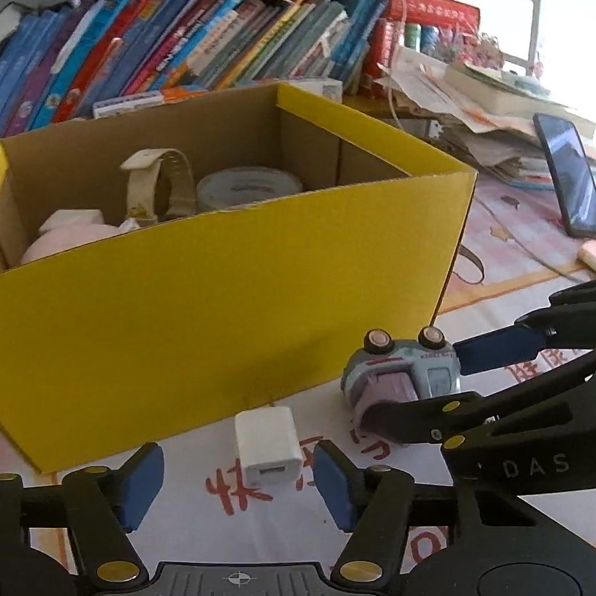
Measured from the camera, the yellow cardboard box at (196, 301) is 15 centimeters away.
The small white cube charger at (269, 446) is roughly 3 centimeters across.
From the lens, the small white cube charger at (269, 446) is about 18 centimeters away.
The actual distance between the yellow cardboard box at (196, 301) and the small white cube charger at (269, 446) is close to 7 centimeters.
